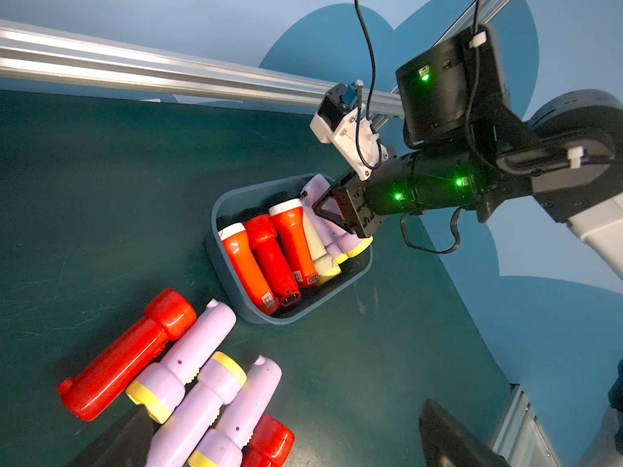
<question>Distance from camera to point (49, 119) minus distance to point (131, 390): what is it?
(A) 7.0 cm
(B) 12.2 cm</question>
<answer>(A)</answer>
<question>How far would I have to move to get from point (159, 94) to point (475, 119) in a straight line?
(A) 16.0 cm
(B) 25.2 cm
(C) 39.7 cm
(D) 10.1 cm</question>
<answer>(C)</answer>
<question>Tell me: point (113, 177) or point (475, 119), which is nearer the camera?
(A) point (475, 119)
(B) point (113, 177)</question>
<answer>(A)</answer>
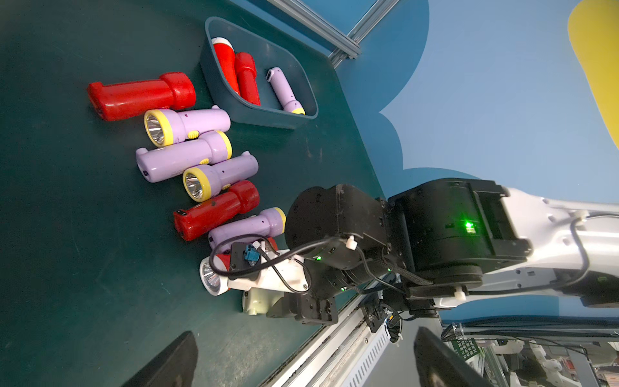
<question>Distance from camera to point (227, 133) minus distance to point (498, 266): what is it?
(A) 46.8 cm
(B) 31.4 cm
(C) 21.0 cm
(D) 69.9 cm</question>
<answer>(C)</answer>
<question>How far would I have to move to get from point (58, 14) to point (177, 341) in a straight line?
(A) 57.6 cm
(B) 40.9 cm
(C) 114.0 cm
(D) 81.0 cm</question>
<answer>(B)</answer>
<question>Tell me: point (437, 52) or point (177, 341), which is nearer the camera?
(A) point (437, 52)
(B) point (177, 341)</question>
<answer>(B)</answer>
